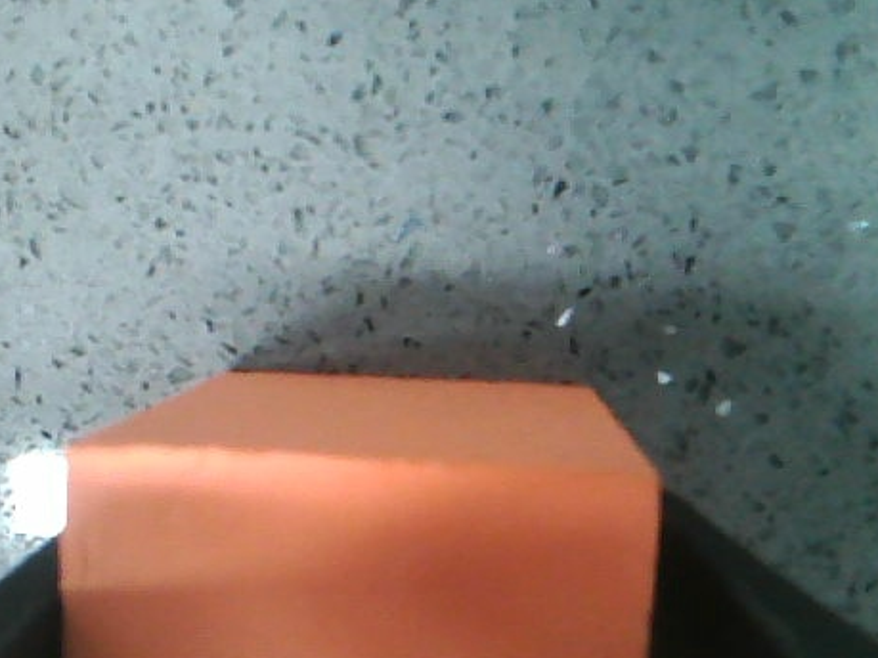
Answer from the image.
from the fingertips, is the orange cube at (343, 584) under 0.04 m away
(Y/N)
Y
